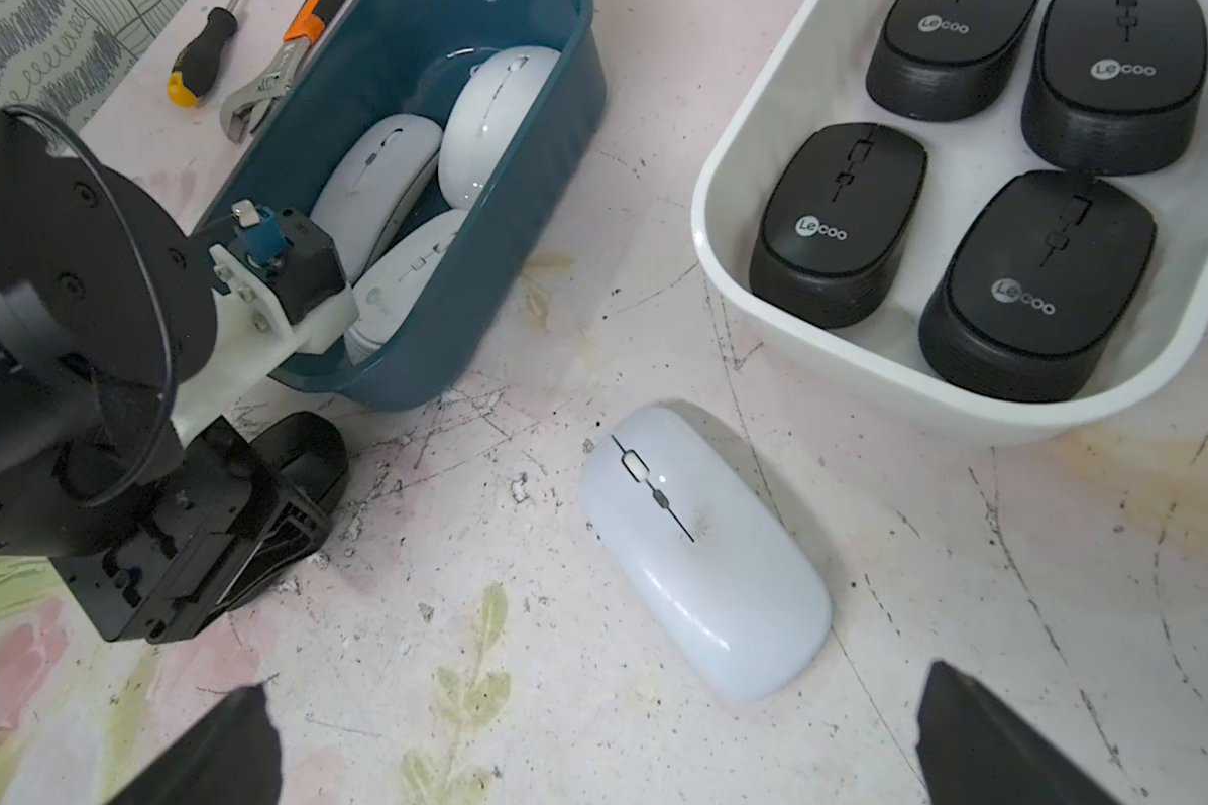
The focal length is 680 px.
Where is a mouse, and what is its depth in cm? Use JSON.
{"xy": [727, 582], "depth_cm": 24.5}
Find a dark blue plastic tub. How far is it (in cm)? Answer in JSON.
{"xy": [464, 2], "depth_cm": 40.8}
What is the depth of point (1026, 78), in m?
0.31
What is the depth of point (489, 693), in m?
0.28
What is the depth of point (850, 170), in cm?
28.7
